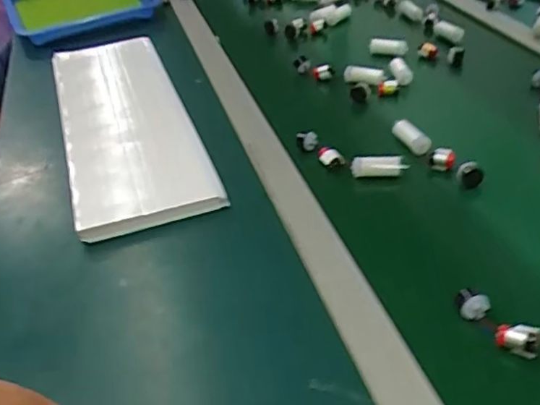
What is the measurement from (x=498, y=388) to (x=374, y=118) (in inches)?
17.63

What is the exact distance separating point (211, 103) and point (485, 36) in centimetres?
39.8

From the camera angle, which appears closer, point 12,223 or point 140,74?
point 12,223

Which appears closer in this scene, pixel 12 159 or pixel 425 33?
pixel 12 159

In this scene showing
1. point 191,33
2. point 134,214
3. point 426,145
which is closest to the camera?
point 134,214

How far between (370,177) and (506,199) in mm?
139

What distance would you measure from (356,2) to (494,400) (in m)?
0.805

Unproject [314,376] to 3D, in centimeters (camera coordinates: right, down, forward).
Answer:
(3.3, 12.6, 42.1)

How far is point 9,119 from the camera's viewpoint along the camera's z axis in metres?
0.835

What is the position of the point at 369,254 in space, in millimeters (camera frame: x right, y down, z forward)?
(112, 58, 654)

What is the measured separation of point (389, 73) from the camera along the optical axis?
778 mm

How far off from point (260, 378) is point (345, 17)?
0.756m

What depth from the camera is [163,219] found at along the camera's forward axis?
596 millimetres

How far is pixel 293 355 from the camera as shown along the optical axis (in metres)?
0.440

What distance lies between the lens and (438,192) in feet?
2.008

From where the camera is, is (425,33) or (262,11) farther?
(262,11)

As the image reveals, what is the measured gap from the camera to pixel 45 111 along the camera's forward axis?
80.7 cm

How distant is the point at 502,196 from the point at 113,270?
38.8 centimetres

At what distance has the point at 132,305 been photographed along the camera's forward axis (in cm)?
51.2

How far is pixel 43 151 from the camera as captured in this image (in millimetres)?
757

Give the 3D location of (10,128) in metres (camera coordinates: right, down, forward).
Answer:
(-0.371, -0.106, 0.825)

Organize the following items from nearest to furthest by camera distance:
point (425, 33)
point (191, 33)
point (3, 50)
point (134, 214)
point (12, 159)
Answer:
point (134, 214)
point (12, 159)
point (425, 33)
point (191, 33)
point (3, 50)

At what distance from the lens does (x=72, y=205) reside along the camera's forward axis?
59.6 cm
